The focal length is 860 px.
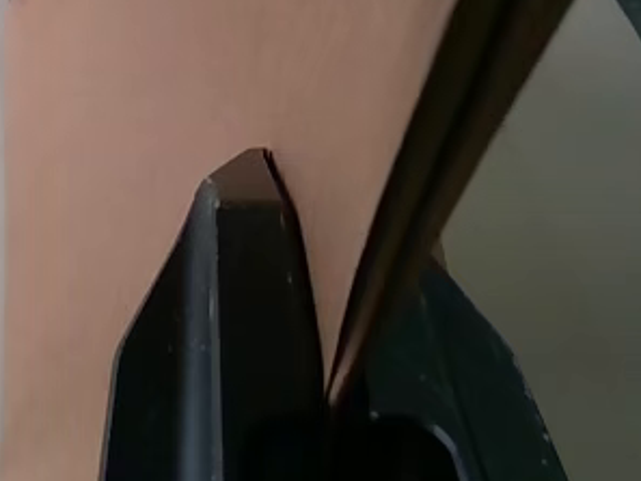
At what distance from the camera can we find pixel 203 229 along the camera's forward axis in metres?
0.075

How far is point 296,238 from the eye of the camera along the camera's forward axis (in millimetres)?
74

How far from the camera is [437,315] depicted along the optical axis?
72 millimetres

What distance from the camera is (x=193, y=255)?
0.073 metres

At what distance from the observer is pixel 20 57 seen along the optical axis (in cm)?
21.2

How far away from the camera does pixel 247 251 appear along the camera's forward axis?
0.072 meters

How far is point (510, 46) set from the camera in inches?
2.49

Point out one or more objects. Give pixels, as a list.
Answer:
- brown paper wall [171, 46]
